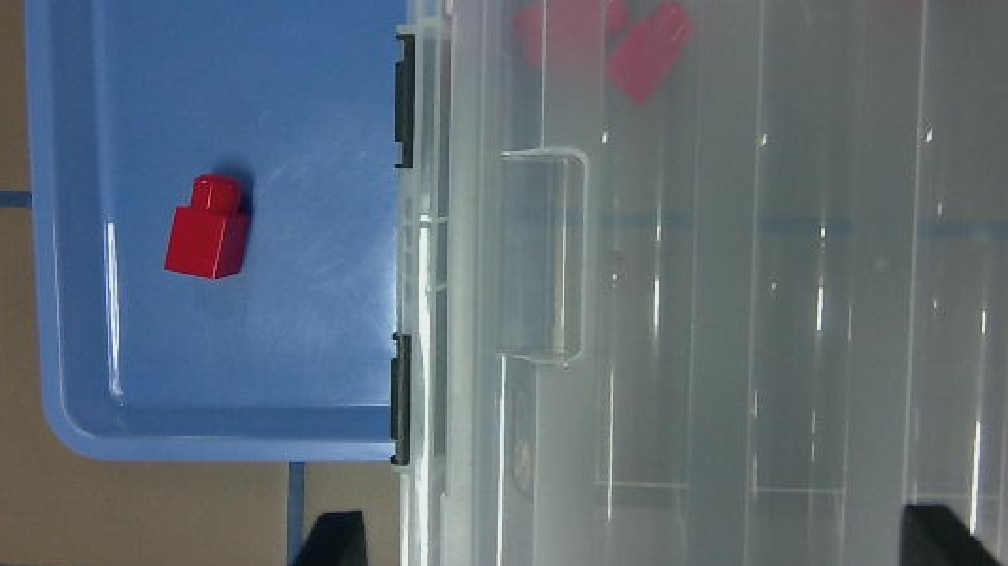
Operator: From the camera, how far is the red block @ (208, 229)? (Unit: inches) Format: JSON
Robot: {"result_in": 19.3}
